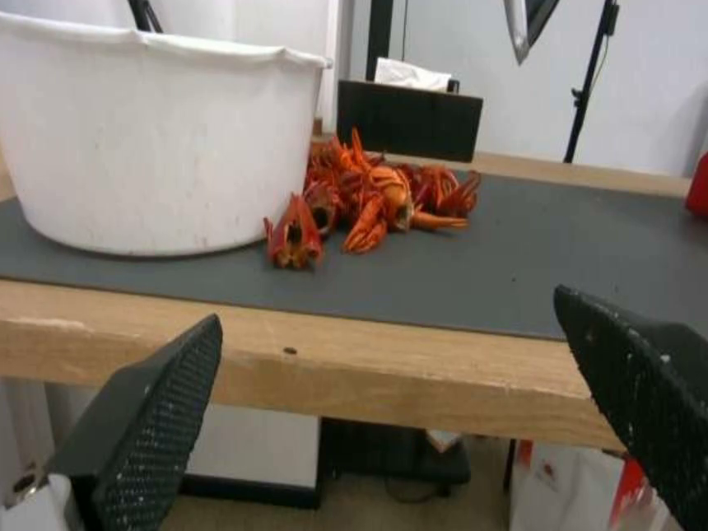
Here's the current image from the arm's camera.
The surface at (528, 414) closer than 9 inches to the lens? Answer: yes
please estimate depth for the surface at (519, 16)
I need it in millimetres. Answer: 954 millimetres
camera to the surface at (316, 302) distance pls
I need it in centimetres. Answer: 21.3 centimetres
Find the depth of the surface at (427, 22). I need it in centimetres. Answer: 275.6 centimetres
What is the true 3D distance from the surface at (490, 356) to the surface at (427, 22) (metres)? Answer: 2.899 metres
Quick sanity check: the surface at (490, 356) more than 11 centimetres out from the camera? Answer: yes
